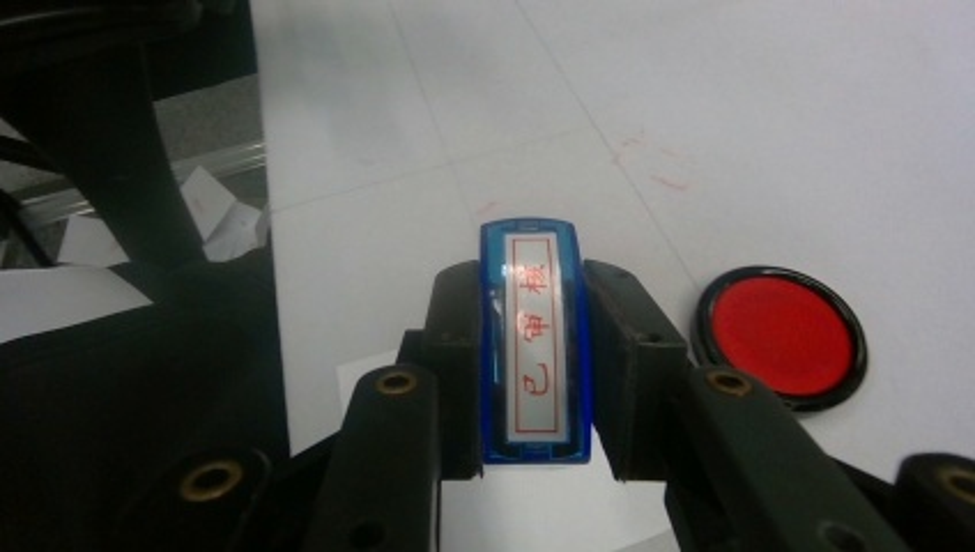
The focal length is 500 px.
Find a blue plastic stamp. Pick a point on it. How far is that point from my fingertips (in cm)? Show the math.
Where the fingertips would meet: pixel (526, 304), depth ≈ 11.2 cm
Blue plastic stamp: pixel (536, 419), depth ≈ 8.3 cm
Forward = object depth − fingertip depth = 8.3 − 11.2 = -2.9 cm
Right of the fingertips ≈ 0.0 cm
Down from the fingertips ≈ 1.7 cm
Straight-line distance = √(forward² + right² + down²) = √((-2.9)² + 0.0² + 1.7²) = 3.4 cm
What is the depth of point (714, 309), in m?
0.22
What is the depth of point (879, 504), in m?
0.06
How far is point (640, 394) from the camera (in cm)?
7.4
